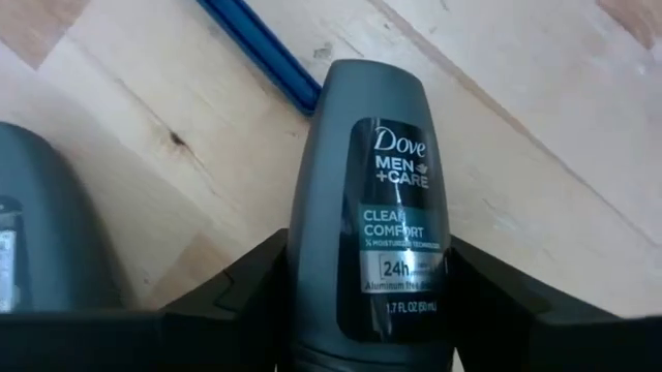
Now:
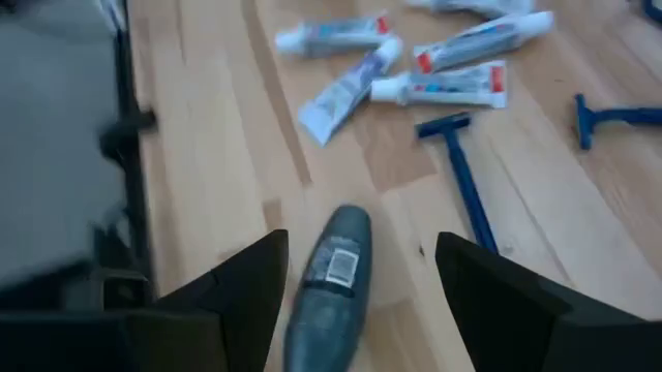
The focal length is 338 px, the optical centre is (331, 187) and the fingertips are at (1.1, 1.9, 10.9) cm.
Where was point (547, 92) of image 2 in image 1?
out of view
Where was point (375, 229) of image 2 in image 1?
[63, 138]
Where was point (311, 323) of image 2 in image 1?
out of view
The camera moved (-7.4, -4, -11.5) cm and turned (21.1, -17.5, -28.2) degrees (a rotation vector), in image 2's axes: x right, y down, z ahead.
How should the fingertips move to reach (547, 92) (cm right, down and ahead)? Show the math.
In image 1: out of view, so can't triangulate
Depth ≈ 25.2 cm
Right of the camera ≈ 16.3 cm
Down from the camera ≈ -7.2 cm
From the fingertips = (right, down, depth) − fingertips = (16.3, -7.2, 25.2) − (1.1, 1.9, 10.9) = (15.2, -9.1, 14.3) cm
Would the fingertips close on that exact spot? no
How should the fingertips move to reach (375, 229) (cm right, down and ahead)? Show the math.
In image 1: (63, 138)
Lens distortion: small
Corrected for the turn = (63, 138) rotated by (-21.1, 17.5, 28.2) degrees = (221, 180)
Disparity in x = 221 − 375 = -154 px
Pixels from centre = 221 − 331 = -110 px
Depth = (focal length × move right − pixels from centre × move ahead) / disparity = (338 × (-7.4) − (-110) × (-11.5)) / (-154) = (-2501.2 − 1265) / (-154) = -3766.2 / (-154) = 24.5 cm
Right of the camera = (x − centre x) × depth / focal length = (375 − 331) × 24.5 / 338 = 3.2 cm
Down from the camera = (y − centre y) × depth / focal length = (229 − 187) × 24.5 / 338 = 3.0 cm
From the fingertips = (right, down, depth) − fingertips = (3.2, 3.0, 24.5) − (1.1, 1.9, 10.9) = (2.1, 1.1, 13.6) cm
Would the fingertips close on that exact spot? no
